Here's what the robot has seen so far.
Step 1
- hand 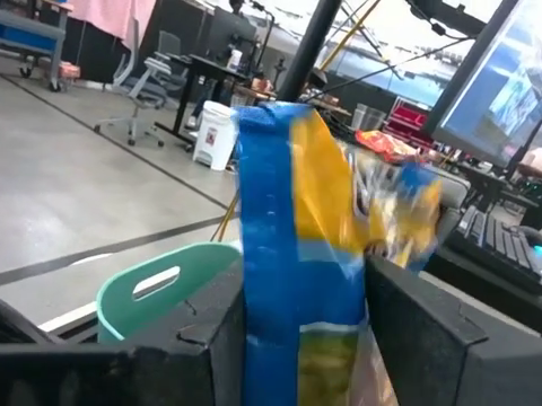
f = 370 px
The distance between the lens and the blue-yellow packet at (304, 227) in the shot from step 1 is 8.4 cm.
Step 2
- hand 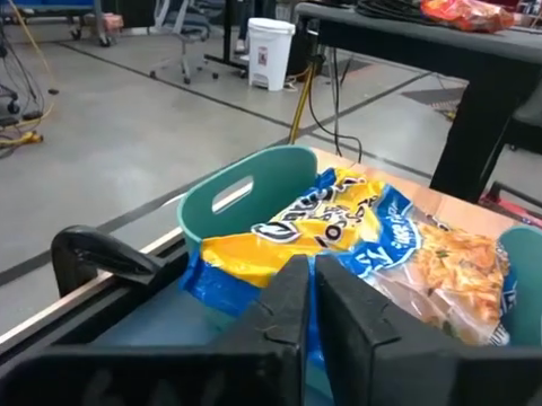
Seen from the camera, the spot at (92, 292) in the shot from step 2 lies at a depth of 22.4 cm.
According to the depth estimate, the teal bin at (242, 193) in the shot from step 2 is 25.7 cm from the camera.
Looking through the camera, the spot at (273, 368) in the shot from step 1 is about 8.8 cm away.
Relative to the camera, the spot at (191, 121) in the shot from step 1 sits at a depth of 438.0 cm.
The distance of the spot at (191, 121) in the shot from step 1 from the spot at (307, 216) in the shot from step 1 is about 450.7 cm.
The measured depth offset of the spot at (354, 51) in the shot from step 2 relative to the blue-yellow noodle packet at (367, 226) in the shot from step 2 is 48.6 cm.
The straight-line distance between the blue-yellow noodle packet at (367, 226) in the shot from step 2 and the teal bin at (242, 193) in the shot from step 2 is 10.0 cm.
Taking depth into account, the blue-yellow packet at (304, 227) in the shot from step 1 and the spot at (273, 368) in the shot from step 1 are 3.5 cm apart.
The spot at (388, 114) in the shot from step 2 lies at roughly 343.0 cm from the camera.
